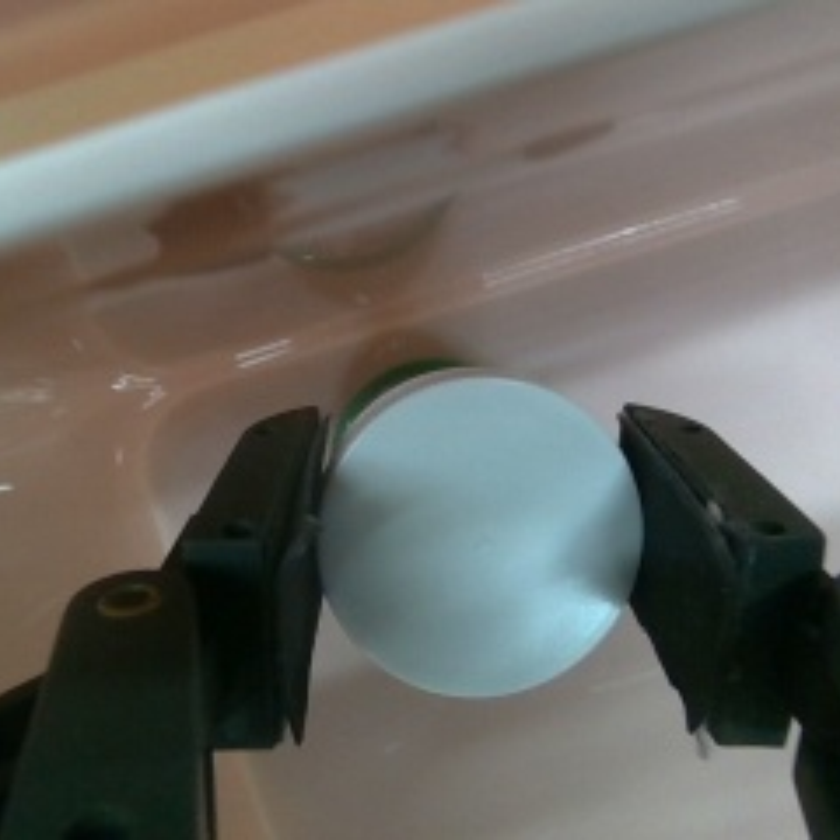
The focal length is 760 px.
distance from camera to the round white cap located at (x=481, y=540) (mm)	92
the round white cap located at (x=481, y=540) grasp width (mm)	40
